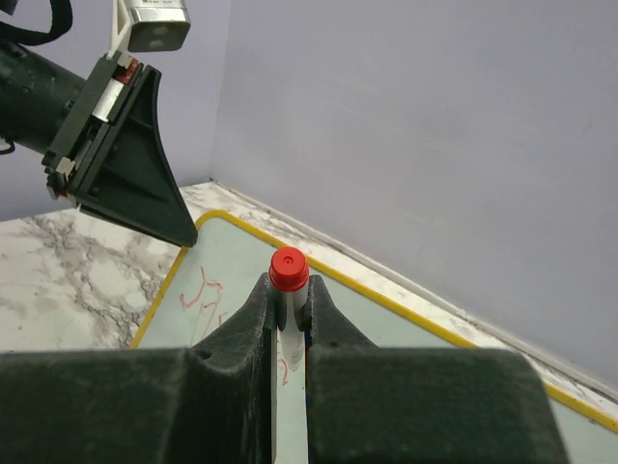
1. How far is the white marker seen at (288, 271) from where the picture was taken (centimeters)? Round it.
The white marker seen at (288, 271) sits about 10 cm away.
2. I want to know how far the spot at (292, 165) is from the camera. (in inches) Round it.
Approximately 30 in.
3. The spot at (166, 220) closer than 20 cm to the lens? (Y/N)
N
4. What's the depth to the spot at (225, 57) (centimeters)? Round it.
Maybe 79 cm.
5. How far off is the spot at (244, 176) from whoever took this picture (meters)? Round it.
It's about 0.84 m away.
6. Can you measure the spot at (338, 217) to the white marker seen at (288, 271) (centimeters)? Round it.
It's about 64 cm.
